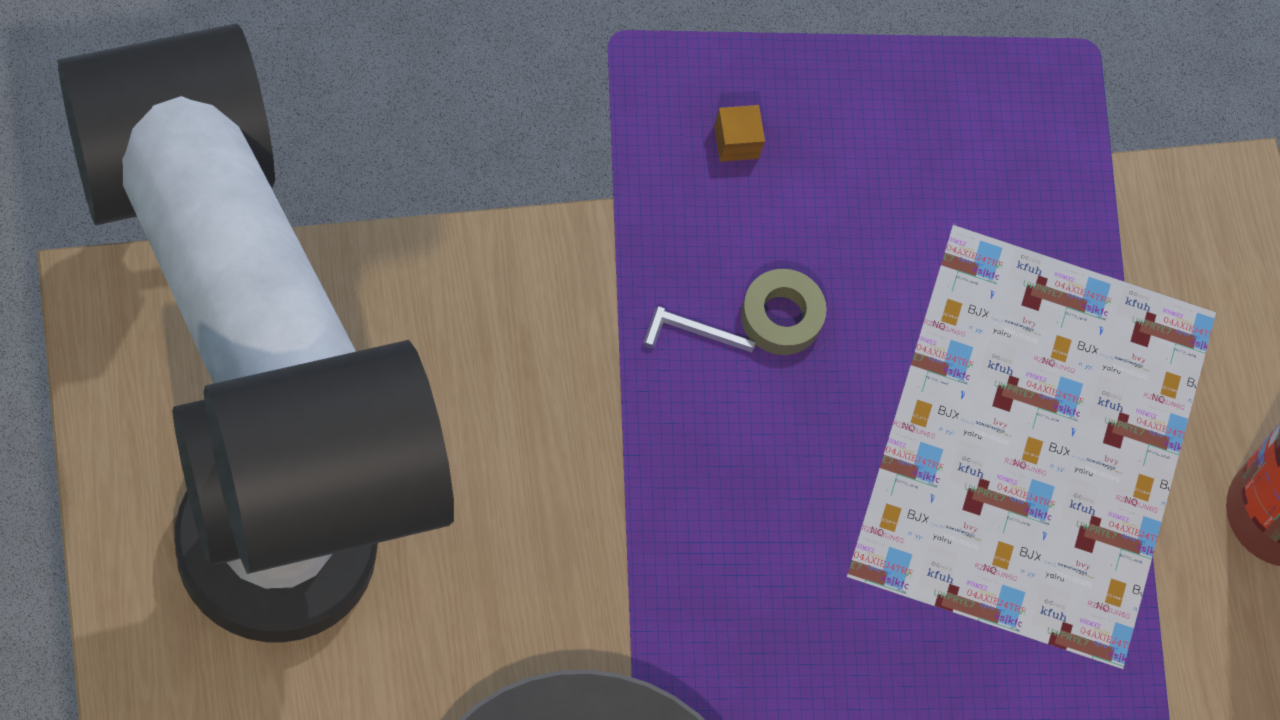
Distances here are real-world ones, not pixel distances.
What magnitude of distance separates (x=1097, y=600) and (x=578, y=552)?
38.0 cm

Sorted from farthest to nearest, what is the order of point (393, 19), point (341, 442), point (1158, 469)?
point (393, 19)
point (1158, 469)
point (341, 442)

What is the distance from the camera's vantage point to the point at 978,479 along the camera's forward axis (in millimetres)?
2338

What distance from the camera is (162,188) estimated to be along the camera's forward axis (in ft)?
6.362

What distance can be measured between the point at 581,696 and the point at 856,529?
24.7cm

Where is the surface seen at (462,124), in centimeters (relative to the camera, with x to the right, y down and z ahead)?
(-17.3, -23.0, 310.5)

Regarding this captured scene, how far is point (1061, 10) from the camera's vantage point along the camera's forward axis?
3229 millimetres

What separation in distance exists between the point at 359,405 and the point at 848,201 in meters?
0.753

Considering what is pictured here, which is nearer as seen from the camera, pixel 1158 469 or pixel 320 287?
pixel 320 287

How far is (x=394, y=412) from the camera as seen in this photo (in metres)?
1.742

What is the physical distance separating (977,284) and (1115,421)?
0.146 metres

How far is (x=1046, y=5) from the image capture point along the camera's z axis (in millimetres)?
3229

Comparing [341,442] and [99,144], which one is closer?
[341,442]

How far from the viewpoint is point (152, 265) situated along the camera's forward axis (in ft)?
7.643

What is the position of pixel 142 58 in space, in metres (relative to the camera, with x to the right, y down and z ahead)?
(-0.315, -0.191, 2.013)

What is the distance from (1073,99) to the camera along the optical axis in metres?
2.466

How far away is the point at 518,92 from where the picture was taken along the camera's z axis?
10.253 feet
